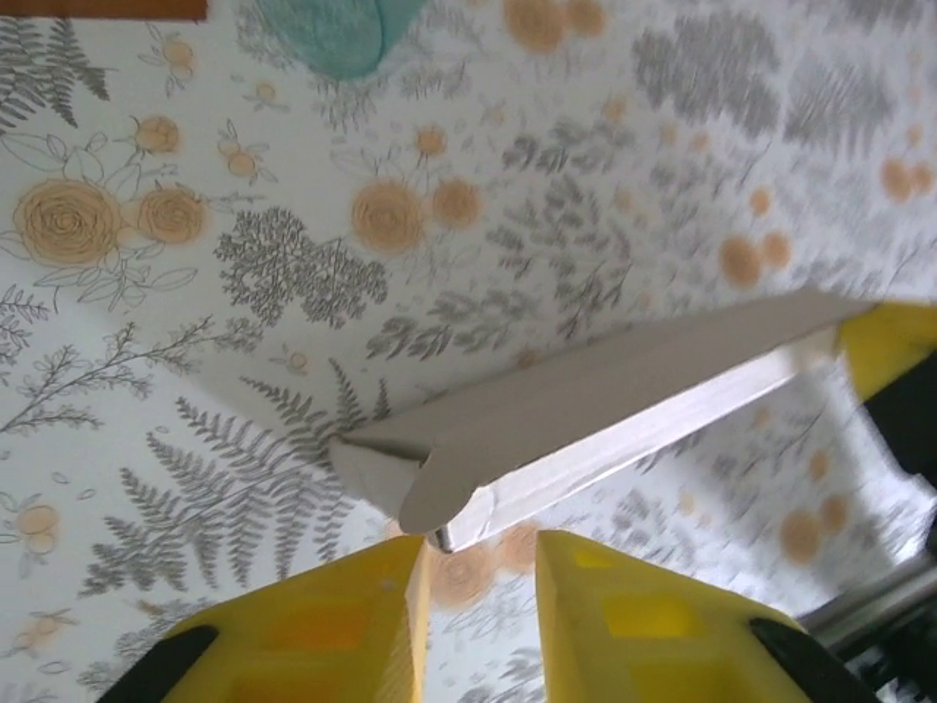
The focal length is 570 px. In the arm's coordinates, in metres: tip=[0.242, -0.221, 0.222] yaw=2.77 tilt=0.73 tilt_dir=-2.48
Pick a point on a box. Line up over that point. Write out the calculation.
Box: pixel (617, 404)
Spot straight below the gripper: (306, 485)
Offset right in the image ≈ 0.079 m
Offset up in the image ≈ 0.031 m
Image right, in the arm's axes = (cos(yaw), sin(yaw)) = (cos(2.77), sin(2.77)) = (-0.932, 0.363)
Image up, in the arm's axes = (-sin(yaw), cos(yaw)) = (-0.363, -0.932)
Move = offset right × image right + offset up × image up = 0.079 × (-0.932, 0.363) + 0.031 × (-0.363, -0.932) = (-0.085, 0.000) m
Goal = tip + move = (0.242, -0.221) + (-0.085, 0.000) = (0.157, -0.221) m
Length of the move = √((-0.085)² + 0.000²) = 0.085 m
Lined up before moving (within 0.02 m)? 0.085 ≥ 0.02, so no
